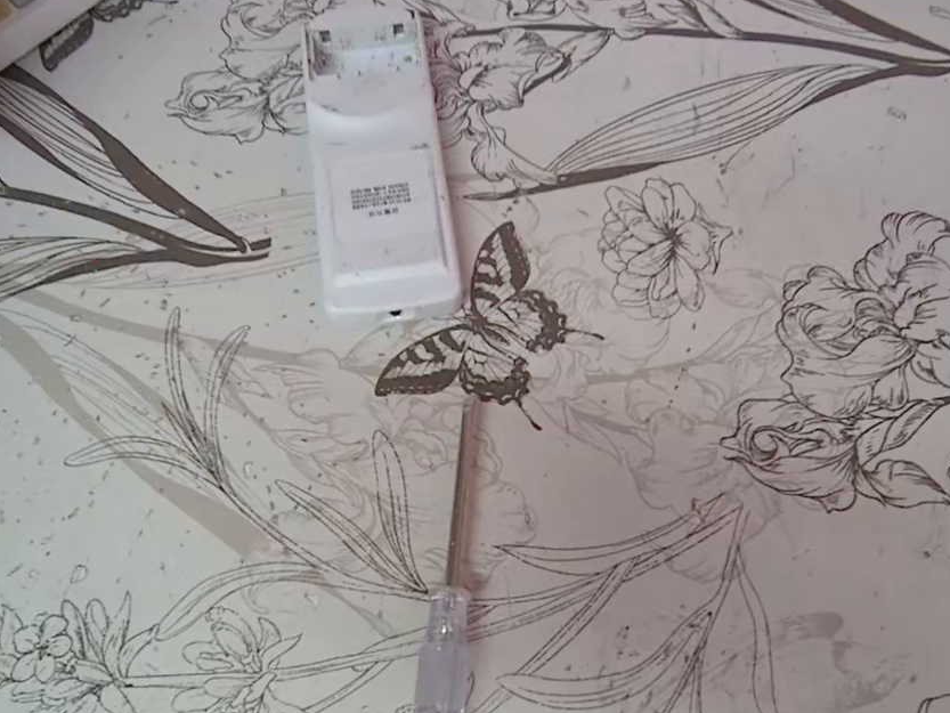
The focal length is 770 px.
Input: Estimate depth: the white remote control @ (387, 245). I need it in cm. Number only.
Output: 30.7
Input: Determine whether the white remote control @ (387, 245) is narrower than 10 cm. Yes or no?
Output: yes
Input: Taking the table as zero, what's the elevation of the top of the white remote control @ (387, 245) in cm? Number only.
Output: 1.9
